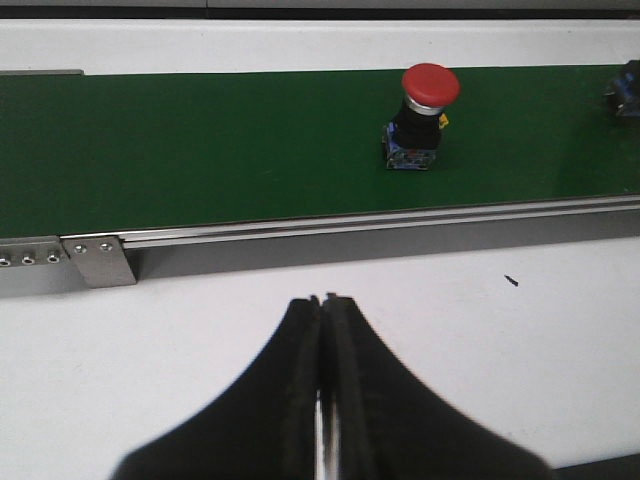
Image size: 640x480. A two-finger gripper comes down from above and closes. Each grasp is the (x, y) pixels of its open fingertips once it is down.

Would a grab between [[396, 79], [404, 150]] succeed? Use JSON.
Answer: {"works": true}

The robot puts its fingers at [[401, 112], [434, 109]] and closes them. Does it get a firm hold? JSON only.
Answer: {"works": false, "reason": "too_narrow"}

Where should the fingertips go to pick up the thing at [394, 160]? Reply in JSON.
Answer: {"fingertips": [[379, 114], [458, 115]]}

